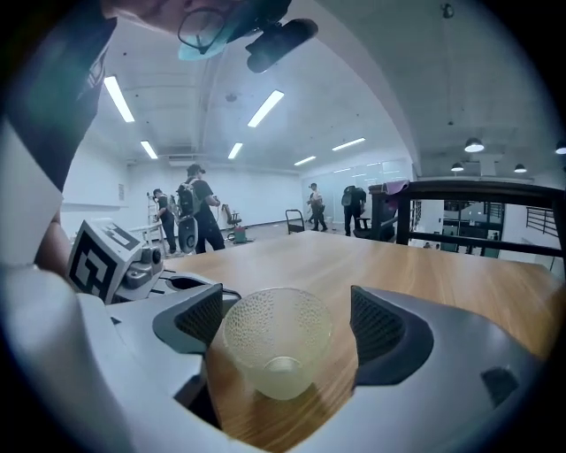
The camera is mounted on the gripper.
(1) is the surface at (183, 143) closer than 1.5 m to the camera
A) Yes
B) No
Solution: B
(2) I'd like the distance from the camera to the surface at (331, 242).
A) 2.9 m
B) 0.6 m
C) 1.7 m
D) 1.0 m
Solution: B
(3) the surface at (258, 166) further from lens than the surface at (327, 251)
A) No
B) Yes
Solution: B
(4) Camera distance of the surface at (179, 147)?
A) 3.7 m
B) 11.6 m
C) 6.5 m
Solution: A
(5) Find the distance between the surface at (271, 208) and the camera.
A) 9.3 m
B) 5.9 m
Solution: B
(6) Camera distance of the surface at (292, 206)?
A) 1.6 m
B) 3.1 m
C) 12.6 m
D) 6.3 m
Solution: D
